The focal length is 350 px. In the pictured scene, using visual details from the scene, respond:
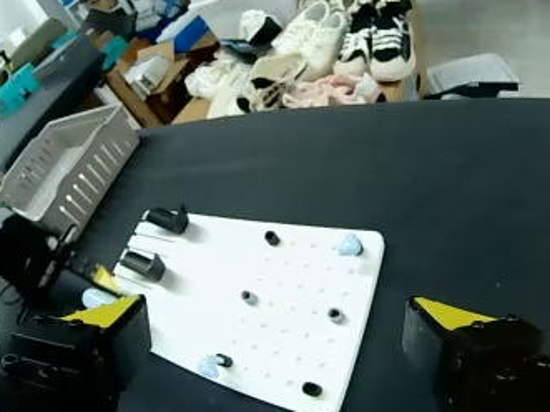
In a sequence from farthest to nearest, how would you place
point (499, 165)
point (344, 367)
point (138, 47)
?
1. point (138, 47)
2. point (499, 165)
3. point (344, 367)

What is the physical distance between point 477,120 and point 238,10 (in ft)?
3.40

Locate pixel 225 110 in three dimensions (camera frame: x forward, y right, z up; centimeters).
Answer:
(96.2, -14.2, 27.0)

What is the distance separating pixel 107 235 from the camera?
0.46 m

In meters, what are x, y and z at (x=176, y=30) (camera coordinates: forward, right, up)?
(2.055, -0.660, 1.153)

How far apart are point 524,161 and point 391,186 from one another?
0.14 metres

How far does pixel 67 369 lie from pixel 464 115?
0.39 m

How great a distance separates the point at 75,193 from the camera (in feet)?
1.56

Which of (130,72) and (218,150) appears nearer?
(218,150)

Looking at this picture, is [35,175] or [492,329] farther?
[35,175]

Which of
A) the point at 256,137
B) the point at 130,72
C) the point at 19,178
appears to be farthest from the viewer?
the point at 130,72

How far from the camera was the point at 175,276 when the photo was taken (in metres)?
0.35

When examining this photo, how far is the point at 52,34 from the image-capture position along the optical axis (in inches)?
109.32

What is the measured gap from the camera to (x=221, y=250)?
34.7cm

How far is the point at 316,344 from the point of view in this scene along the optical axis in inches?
9.97

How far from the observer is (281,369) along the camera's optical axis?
0.25 metres

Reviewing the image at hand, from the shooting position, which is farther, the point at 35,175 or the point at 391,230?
the point at 35,175

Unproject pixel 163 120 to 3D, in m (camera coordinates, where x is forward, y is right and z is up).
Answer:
(1.841, -0.622, 0.468)

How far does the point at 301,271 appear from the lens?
297mm

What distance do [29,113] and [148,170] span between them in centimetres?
135.6

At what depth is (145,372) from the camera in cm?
30.2

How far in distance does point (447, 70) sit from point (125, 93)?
1533 mm

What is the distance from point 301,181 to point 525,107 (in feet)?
0.87
